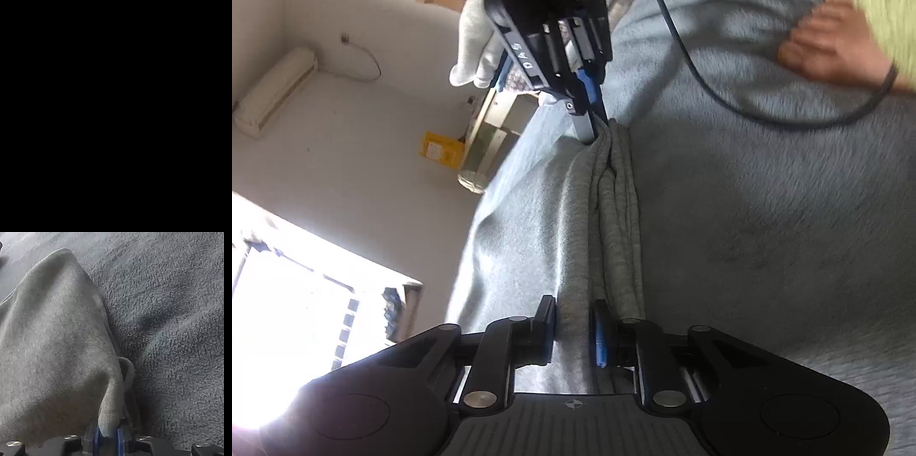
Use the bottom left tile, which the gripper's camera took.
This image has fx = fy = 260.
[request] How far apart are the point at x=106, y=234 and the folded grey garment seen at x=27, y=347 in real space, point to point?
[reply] 247 mm.
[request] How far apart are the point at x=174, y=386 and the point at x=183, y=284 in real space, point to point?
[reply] 105 mm.
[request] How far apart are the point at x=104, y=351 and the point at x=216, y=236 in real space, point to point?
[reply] 181 mm.
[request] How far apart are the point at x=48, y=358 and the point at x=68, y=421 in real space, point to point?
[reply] 59 mm.
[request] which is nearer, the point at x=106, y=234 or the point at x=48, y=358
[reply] The point at x=48, y=358.
